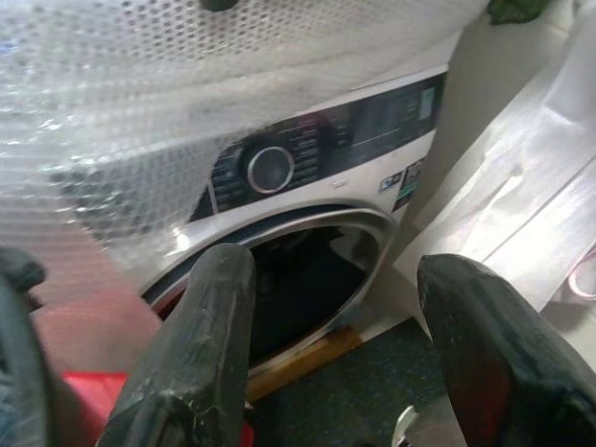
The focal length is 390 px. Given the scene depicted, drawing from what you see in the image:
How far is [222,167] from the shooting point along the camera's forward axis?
35.7 centimetres

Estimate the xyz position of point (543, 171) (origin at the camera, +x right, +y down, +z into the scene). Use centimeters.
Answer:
(29.3, -6.2, 45.6)

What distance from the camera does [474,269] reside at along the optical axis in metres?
0.084

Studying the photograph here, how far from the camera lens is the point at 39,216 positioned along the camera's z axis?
0.233 metres

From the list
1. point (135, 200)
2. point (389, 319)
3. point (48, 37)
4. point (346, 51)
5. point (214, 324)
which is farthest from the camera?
point (389, 319)

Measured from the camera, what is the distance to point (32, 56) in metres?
0.208

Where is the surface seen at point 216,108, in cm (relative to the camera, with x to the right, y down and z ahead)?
(-6.5, -9.1, 31.0)

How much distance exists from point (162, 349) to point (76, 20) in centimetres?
22.1

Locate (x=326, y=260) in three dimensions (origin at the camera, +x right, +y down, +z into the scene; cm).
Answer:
(5.5, 6.9, 72.8)

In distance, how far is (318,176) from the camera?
461mm

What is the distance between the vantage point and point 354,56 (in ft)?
1.199

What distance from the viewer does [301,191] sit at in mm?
461

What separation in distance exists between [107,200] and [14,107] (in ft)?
0.240

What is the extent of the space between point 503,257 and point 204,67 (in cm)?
44.1

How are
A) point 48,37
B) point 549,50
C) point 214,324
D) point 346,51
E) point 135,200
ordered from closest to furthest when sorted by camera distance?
point 214,324 → point 48,37 → point 135,200 → point 346,51 → point 549,50

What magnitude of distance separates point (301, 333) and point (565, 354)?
31.35 inches

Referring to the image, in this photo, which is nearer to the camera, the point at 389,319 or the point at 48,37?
the point at 48,37

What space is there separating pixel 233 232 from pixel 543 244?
37.5 centimetres

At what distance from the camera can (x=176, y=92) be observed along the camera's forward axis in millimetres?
272

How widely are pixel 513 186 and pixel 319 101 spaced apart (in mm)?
288

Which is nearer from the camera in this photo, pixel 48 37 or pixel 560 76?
pixel 48 37

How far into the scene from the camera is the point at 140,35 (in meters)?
0.236

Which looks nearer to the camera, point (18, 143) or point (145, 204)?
point (18, 143)
